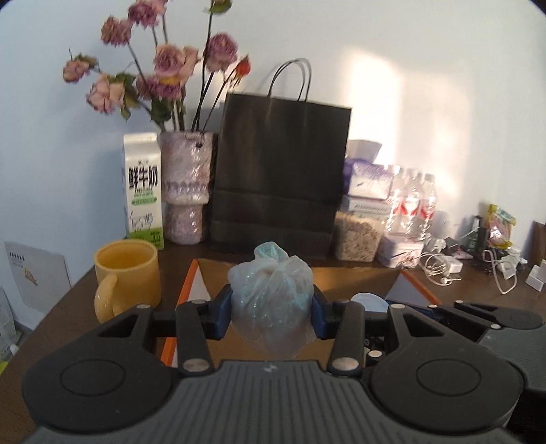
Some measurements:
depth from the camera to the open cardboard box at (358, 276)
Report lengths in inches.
14.7 in
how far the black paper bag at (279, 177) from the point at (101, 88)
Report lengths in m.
0.375 m
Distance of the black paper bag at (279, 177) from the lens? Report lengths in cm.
49.3 cm
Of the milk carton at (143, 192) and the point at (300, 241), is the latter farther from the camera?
yes
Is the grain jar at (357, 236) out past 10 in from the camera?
yes
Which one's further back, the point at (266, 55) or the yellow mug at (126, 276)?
the point at (266, 55)
